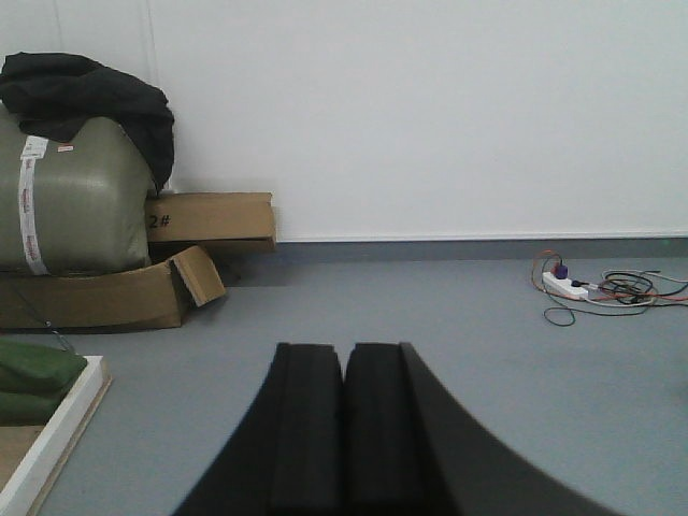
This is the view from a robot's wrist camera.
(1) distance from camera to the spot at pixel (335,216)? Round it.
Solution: 2.4 m
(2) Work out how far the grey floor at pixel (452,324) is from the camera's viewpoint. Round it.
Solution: 1.9 m
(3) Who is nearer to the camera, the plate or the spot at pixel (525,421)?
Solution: There isn't a plate in this view.
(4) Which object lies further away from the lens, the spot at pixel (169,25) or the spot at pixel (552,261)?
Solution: The spot at pixel (552,261)
